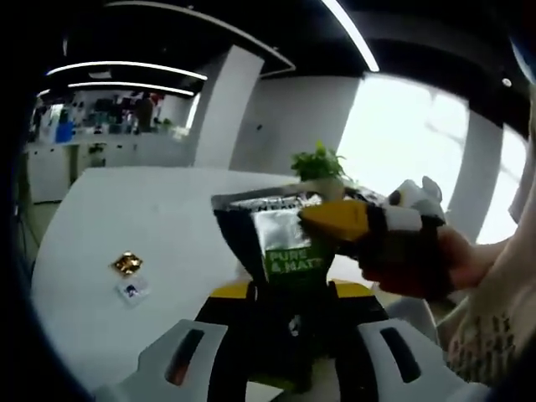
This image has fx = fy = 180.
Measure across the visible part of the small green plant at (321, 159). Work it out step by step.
Real size ≈ 31.5 cm
Opposite edges: (293, 162), (341, 158)
Size in the image = sqrt((341 - 293)^2 + (162 - 158)^2) = 48 px
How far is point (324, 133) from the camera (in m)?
2.523
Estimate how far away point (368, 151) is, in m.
2.169
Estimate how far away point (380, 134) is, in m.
2.013
